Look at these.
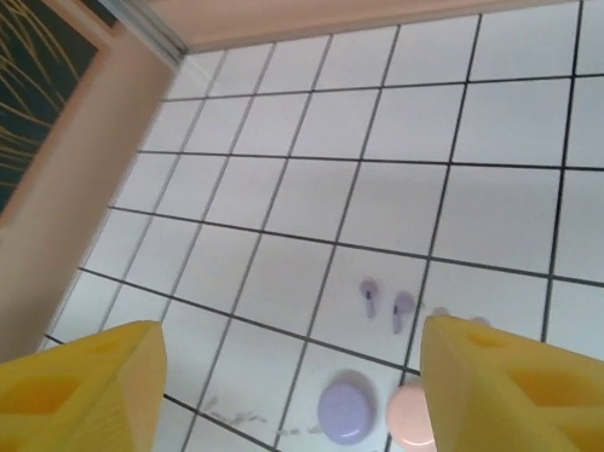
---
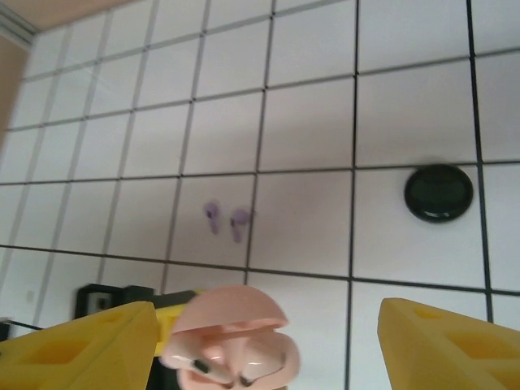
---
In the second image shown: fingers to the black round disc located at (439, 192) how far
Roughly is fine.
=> 21cm
